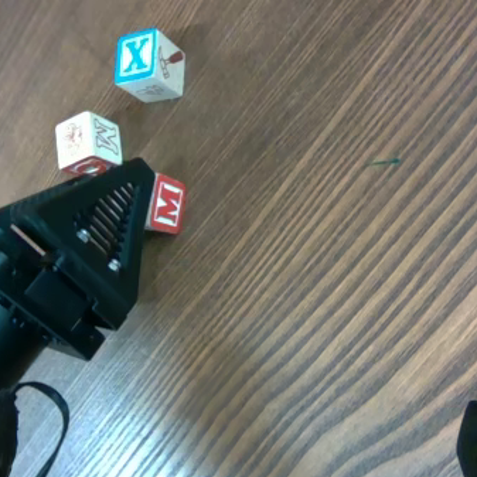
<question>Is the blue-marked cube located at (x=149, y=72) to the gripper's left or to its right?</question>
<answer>Left.</answer>
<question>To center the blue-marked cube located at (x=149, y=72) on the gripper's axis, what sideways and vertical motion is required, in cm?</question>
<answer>Move the gripper 5.2 cm left and 5.7 cm up.</answer>
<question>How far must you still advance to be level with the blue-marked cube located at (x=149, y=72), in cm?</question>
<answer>20.7 cm in the pointing direction.</answer>
